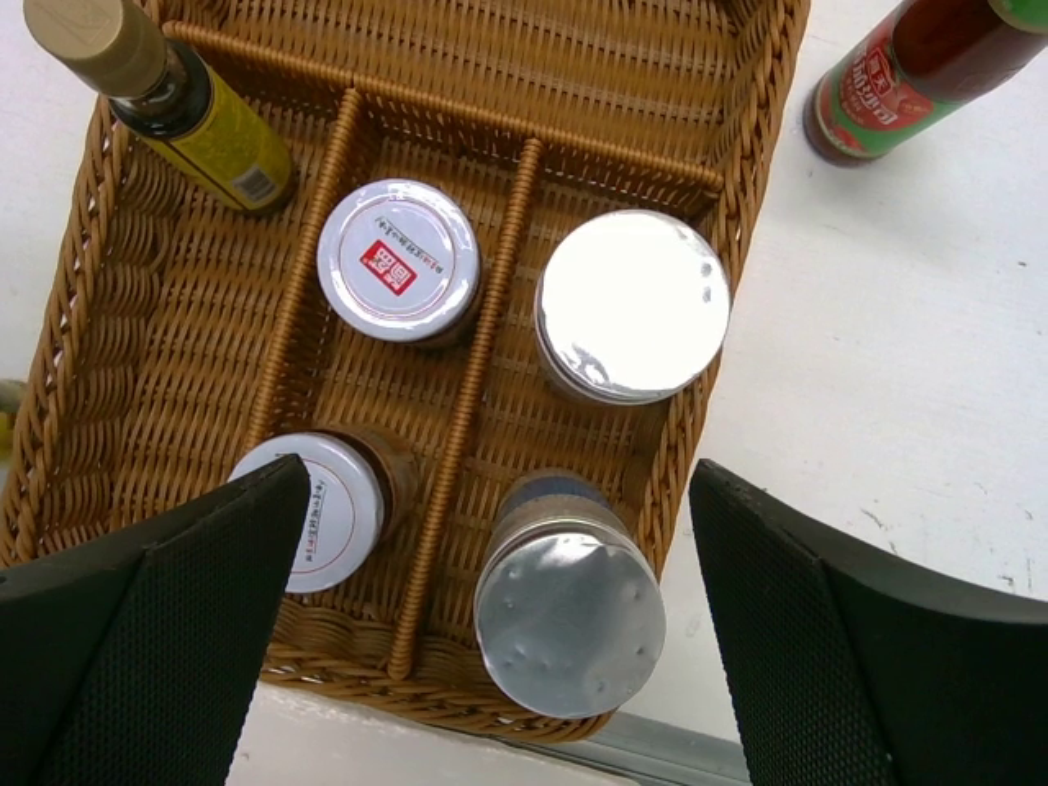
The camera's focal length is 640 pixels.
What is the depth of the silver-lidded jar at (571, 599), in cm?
19.0
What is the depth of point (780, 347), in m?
0.347
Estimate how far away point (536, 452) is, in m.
0.341
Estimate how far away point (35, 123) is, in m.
0.337
